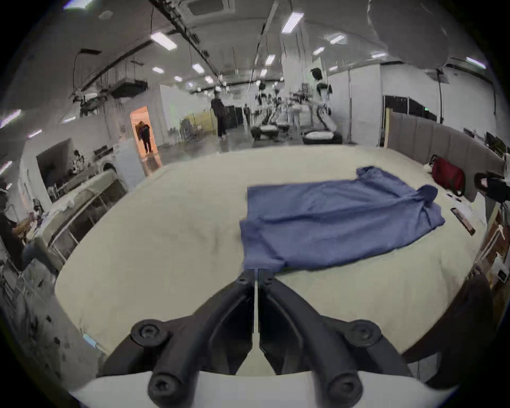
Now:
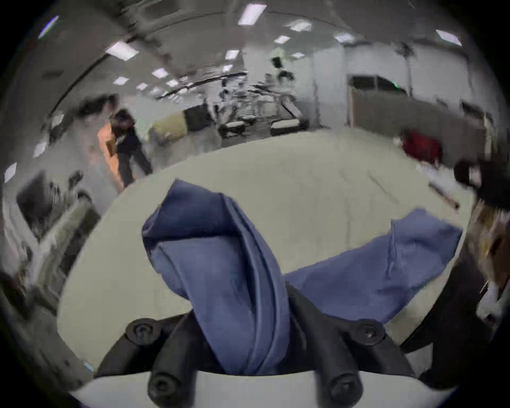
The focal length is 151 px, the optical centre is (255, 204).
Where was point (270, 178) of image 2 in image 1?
[323, 179]
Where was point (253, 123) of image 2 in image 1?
[286, 130]
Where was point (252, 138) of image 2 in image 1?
[284, 144]
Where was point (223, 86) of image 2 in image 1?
[260, 89]
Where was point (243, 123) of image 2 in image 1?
[276, 128]
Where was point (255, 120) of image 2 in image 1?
[288, 127]
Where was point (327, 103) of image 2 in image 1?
[361, 120]
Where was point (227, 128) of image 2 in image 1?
[260, 131]
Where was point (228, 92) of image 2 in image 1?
[265, 96]
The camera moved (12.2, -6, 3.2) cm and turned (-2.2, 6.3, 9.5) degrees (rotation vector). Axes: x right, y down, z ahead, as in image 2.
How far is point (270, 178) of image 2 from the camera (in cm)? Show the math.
Match in image 1: (323, 179)
Lens distortion: too large to triangulate
Estimated depth: about 50.4 cm
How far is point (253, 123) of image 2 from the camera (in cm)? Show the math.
Match in image 1: (286, 130)
Lens distortion: too large to triangulate
Estimated depth: about 435.0 cm
